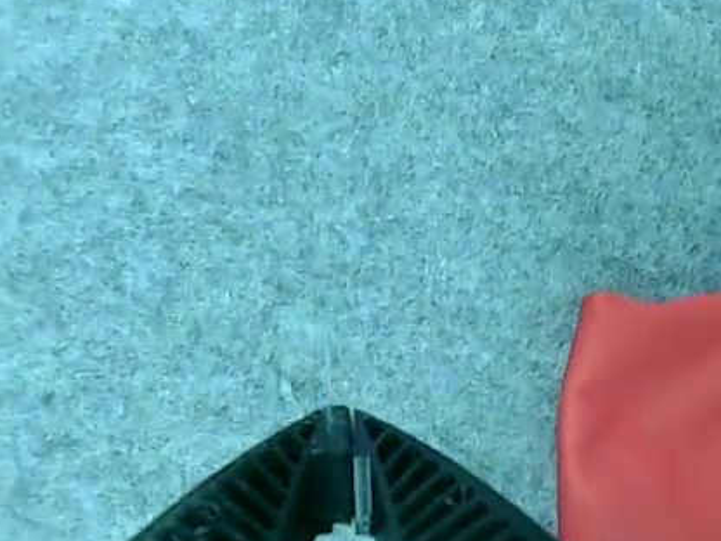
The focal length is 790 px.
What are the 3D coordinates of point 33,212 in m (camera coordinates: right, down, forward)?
(-0.098, -0.017, 0.243)

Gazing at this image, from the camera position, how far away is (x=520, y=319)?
24.9 centimetres

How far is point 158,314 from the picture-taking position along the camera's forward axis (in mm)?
247

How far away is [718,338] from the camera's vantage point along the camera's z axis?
247mm

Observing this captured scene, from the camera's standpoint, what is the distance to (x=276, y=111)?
24.5 cm

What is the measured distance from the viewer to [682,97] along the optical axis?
249 mm

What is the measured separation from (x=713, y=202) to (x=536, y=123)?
0.06m

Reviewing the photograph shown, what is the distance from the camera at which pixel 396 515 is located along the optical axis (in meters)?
0.10

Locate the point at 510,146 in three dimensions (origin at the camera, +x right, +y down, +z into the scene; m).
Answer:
(0.047, -0.038, 0.246)

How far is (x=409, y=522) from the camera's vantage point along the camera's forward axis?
101mm

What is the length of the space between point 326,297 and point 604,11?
4.90 inches

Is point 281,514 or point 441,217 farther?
point 441,217

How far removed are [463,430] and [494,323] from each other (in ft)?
0.12

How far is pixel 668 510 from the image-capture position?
0.25 metres

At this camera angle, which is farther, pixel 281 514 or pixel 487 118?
pixel 487 118

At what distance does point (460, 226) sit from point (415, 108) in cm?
3.9

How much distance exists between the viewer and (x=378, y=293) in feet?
0.81

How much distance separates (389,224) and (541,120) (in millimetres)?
57

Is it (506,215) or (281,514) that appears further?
(506,215)

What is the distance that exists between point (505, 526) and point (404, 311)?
15.0 centimetres

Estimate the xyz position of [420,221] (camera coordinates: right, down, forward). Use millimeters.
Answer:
(19, -15, 245)
